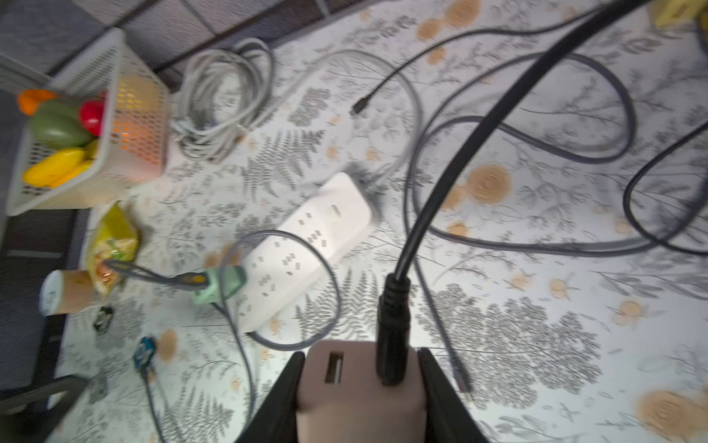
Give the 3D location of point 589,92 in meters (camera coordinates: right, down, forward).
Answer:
(0.217, -0.115, 0.232)

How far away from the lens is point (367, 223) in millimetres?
270

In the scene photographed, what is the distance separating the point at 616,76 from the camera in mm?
225

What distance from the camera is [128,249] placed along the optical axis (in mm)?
447

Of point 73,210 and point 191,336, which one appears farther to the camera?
point 73,210

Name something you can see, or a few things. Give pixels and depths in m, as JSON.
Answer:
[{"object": "green charger", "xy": [218, 285], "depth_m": 0.290}, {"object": "pink charger block", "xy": [360, 392], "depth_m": 0.073}]

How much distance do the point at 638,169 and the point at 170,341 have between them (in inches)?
24.18

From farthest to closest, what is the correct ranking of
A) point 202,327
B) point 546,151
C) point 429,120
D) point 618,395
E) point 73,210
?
1. point 73,210
2. point 202,327
3. point 429,120
4. point 546,151
5. point 618,395

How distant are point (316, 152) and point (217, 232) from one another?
0.21 metres

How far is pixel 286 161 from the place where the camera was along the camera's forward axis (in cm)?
36.9

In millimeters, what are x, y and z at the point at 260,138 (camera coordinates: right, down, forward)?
(-157, -128, 400)

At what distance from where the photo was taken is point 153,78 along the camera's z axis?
1.607 feet

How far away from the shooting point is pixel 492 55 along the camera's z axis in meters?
0.28

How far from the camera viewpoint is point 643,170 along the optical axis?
0.670 feet

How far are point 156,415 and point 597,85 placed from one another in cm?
68.4

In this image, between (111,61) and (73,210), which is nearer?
(111,61)

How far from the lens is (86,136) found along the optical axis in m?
0.48

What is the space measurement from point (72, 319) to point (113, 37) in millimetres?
541
